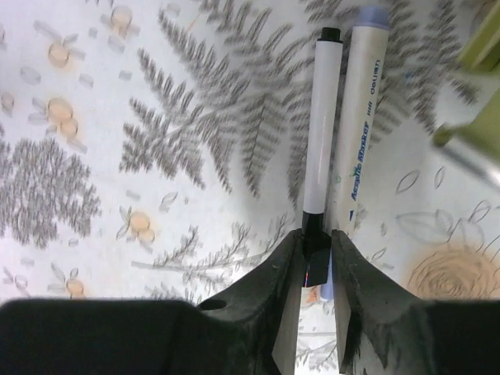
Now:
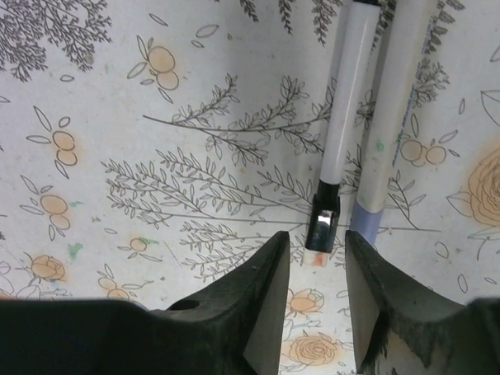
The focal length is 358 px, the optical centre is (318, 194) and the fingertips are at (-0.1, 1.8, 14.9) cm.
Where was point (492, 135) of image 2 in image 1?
[417, 248]
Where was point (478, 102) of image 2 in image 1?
[397, 224]
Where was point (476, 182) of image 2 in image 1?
[415, 288]
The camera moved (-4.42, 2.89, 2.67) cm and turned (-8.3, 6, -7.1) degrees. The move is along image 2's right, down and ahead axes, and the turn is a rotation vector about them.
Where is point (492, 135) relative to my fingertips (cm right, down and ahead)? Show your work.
In image 1: (417, 248)
Lens distortion: small
Corrected for the turn = (417, 248) rotated by (8.3, -6, 7.1) degrees = (373, 204)
Shift in x = 373 - 492 = -119 px
Pixels from centre = 373 - 318 = 55 px
Depth = (focal length × move right - pixels from centre × move ahead) / shift = (358 × (-4.42) - 55 × 2.67) / (-119) = (-1582.36 - 146.85) / (-119) = -1729.21 / (-119) = 14.5 cm
Right of the camera = (x - centre x) × depth / focal length = (492 - 318) × 14.5 / 358 = 7.0 cm
Down from the camera = (y - centre y) × depth / focal length = (135 - 194) × 14.5 / 358 = -2.4 cm
Offset = (right, down, depth) - fingertips = (7.0, -2.4, 14.5) - (-0.1, 1.8, 14.9) = (7.1, -4.2, -0.4) cm
Would closing now pinch that exact spot? no
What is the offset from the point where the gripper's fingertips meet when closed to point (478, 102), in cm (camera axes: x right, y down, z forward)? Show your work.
In image 1: (397, 224)
Lens distortion: small
Corrected for the turn = (397, 224) rotated by (8.3, -6, 7.1) degrees = (357, 179)
Shift in x = 357 - 478 = -121 px
Pixels from centre = 357 - 318 = 39 px
Depth = (focal length × move right - pixels from centre × move ahead) / shift = (358 × (-4.42) - 39 × 2.67) / (-121) = (-1582.36 - 104.13) / (-121) = -1686.49 / (-121) = 13.9 cm
Right of the camera = (x - centre x) × depth / focal length = (478 - 318) × 13.9 / 358 = 6.2 cm
Down from the camera = (y - centre y) × depth / focal length = (102 - 194) × 13.9 / 358 = -3.6 cm
Offset = (right, down, depth) - fingertips = (6.2, -3.6, 13.9) - (-0.1, 1.8, 14.9) = (6.3, -5.4, -1.0) cm
Would closing now pinch that exact spot? no
